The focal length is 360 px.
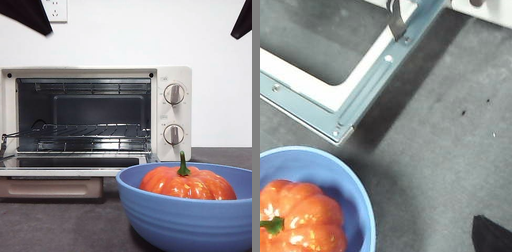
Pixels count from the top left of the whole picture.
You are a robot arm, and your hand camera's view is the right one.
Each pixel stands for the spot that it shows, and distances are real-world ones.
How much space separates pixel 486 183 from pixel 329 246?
0.426ft

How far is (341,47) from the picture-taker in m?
0.368

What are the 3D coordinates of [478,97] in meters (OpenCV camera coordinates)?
(0.077, -0.023, 0.316)

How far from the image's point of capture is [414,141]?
31.1 cm

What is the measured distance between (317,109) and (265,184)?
76mm

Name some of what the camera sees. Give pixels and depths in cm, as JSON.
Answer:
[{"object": "bowl", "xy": [351, 214], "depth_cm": 28.2}]

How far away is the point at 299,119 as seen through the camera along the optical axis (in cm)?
29.3

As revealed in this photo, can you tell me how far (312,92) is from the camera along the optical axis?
303 mm

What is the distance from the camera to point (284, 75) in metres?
0.319

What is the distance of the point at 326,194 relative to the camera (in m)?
0.294

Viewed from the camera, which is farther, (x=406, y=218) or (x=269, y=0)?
(x=269, y=0)

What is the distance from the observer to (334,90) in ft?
0.983

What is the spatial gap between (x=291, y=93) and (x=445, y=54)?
14.6 centimetres

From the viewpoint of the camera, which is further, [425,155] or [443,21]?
[443,21]

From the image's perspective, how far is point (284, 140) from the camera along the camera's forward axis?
0.335 m

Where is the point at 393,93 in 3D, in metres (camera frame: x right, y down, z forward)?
(0.007, -0.030, 0.335)

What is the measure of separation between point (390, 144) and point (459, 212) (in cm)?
8.0

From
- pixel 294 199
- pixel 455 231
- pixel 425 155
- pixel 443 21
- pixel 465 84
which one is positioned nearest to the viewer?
pixel 294 199
